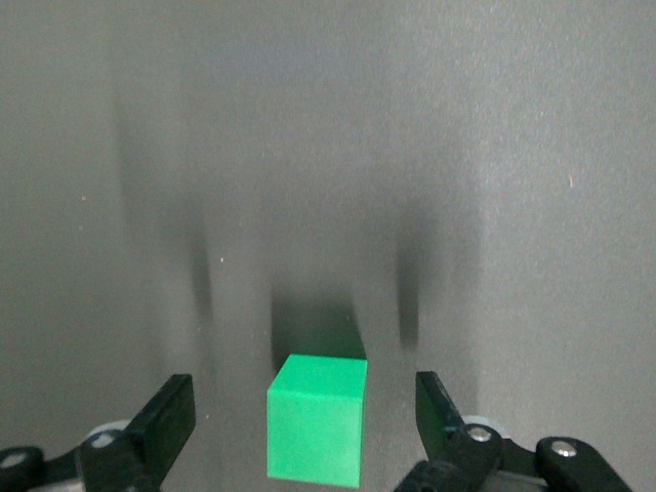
what is distance of point 45,181 to the camera
No need to be exact. About 18 centimetres.
Compute the depth of point 439,38 in camera coordinates. No need to be exact. Around 15 centimetres.
Camera-to-point 438,425 range? No need to be exact. Looks like 12 centimetres.
How much distance separates the camera from point 252,272? No need to be exact. Maybe 17 centimetres.
closest to cam between point 323,79 and point 170,388? That would be point 170,388.
How far back from the lens is point 450,106? No need to be exact. Looks like 15 centimetres.
what's the real distance point 170,388 to point 439,38
No need to be exact. Roughly 16 centimetres in a straight line.
